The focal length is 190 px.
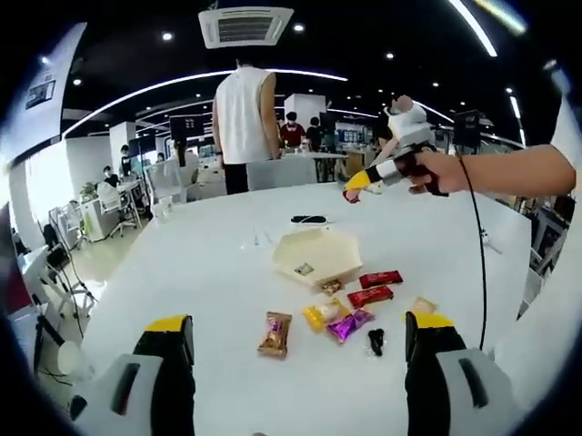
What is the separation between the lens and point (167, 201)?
0.807 metres

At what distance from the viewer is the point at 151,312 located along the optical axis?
0.288 m

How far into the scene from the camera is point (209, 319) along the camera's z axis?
0.981 ft

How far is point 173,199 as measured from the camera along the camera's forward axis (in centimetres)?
179.5

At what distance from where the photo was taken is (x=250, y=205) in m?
0.849

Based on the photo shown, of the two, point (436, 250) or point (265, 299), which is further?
point (436, 250)

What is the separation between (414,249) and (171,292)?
25.32 inches

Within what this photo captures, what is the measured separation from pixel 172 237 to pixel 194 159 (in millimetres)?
1709

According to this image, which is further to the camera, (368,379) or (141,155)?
(141,155)

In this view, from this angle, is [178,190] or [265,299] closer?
[265,299]

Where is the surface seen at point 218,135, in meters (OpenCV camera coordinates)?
(-0.564, -0.655, 1.213)

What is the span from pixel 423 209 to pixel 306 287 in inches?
28.36

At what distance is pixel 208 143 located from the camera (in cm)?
540.1

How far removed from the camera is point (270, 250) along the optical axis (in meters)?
0.513

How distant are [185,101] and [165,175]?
4156 millimetres

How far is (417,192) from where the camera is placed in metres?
0.310

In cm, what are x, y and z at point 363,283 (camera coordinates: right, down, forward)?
(14.0, 12.2, 37.2)

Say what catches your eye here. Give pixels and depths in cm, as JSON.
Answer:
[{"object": "white table", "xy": [182, 272], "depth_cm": 41.9}, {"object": "cream hexagonal container", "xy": [317, 254], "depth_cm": 47.6}, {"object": "brown packet", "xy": [275, 334], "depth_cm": 25.4}, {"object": "purple packet", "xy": [349, 324], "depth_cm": 26.9}, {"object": "yellow packet", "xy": [325, 314], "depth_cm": 29.2}]
